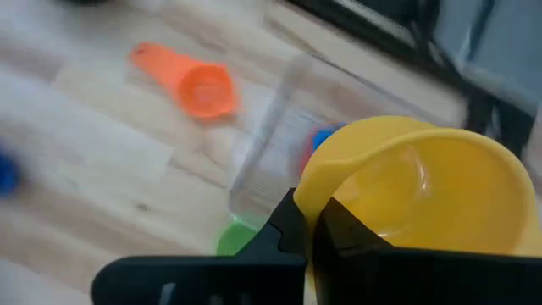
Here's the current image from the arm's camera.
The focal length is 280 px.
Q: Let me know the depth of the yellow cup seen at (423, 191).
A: 13.3 centimeters
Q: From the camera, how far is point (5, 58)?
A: 30.2 centimeters
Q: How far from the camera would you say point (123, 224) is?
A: 30.2 centimeters
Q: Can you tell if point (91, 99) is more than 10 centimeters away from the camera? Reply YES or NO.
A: YES
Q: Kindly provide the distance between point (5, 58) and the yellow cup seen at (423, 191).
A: 42.5 centimeters
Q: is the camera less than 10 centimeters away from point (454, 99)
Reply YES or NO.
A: NO
